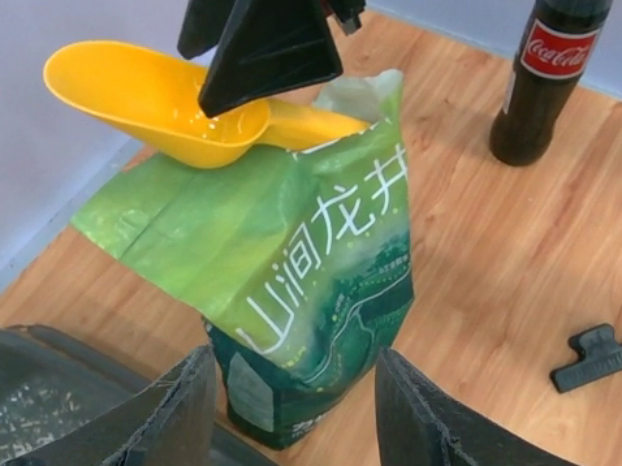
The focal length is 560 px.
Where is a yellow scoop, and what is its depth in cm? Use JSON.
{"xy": [125, 83], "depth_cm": 30.5}
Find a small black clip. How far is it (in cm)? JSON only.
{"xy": [608, 357], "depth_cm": 49.9}
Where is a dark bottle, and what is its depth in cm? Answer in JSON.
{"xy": [570, 33], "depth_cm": 46.6}
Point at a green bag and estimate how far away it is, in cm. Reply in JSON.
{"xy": [267, 237], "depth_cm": 34.3}
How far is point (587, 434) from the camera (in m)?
0.480
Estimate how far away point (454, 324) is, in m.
0.535
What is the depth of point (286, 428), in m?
0.460
